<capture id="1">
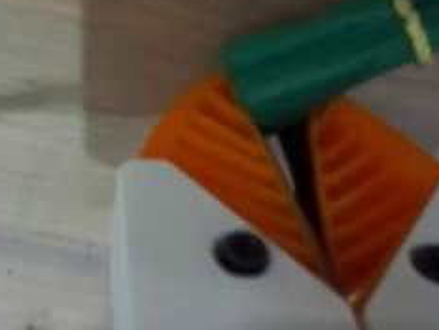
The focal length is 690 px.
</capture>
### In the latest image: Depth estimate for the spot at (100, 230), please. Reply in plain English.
22.5cm from the camera.

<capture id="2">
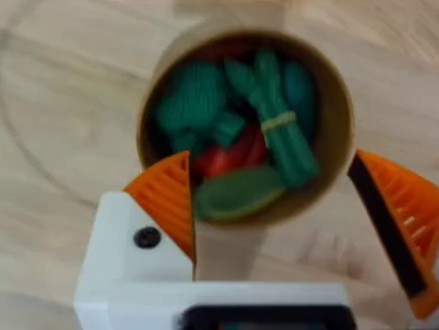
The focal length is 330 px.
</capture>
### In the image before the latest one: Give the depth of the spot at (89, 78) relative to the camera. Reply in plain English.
I'd say 18.6cm.

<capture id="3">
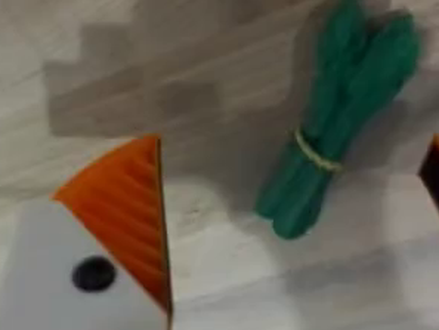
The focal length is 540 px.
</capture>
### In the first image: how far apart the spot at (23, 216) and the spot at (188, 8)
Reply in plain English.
About 9.0cm.

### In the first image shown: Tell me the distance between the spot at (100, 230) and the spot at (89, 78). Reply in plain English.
6.0cm or so.

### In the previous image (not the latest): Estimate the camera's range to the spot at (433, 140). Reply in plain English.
Somewhere near 34.4cm.

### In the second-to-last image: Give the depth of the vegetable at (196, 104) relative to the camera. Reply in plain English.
Looks like 24.4cm.

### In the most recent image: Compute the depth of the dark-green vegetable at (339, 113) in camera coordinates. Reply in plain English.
21.8cm from the camera.

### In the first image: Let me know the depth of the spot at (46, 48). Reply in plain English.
Somewhere near 17.8cm.

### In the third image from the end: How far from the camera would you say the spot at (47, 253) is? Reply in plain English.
It's 22.9cm away.

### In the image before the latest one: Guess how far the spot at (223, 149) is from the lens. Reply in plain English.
Maybe 26.5cm.

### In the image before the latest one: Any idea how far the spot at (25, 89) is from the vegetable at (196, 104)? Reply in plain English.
approx 17.0cm

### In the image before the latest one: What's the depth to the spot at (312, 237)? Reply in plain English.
Maybe 36.2cm.

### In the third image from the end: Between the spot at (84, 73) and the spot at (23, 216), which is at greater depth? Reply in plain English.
The spot at (23, 216) lies farther out.

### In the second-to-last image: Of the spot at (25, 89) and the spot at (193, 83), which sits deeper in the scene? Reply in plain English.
It's the spot at (25, 89).

